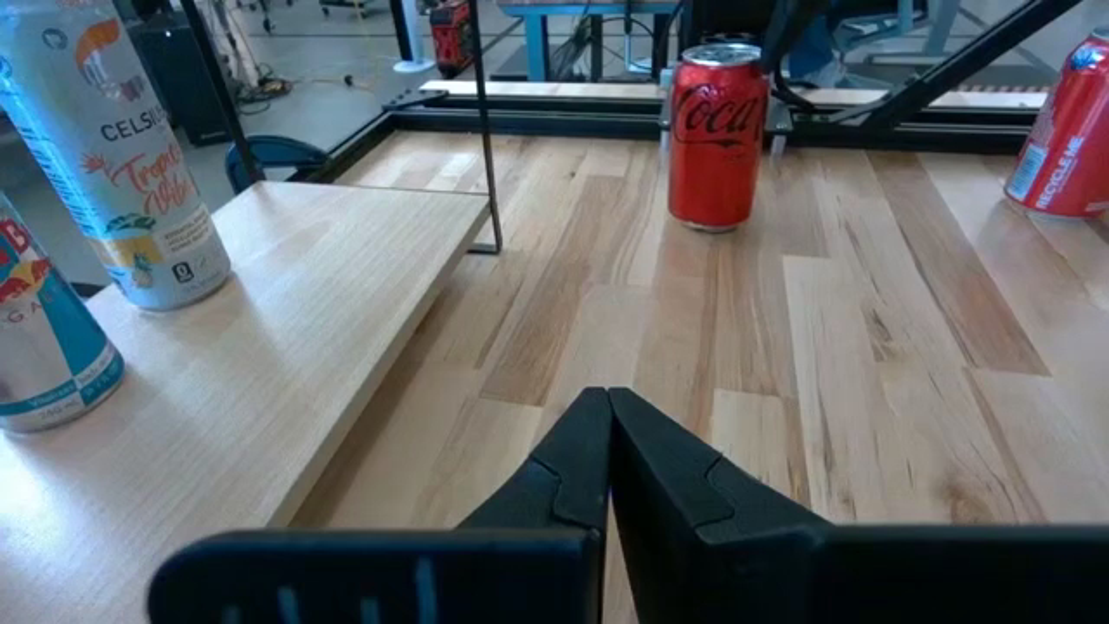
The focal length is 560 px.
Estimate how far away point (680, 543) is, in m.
0.06
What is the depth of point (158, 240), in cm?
28.7
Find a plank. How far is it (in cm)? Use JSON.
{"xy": [194, 458], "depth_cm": 22.8}
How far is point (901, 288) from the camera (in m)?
0.37
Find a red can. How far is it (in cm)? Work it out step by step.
Pixel: (721, 87)
Opposite edges: (703, 230), (726, 44)
Size in pixels = √((726 − 703)² + (230 − 44)²) = 187 px
Physical size ≈ 12.8 cm
Depth = focal length × physical size ÷ size in pixels = 560 × 12.8 ÷ 187 = 38.3 cm
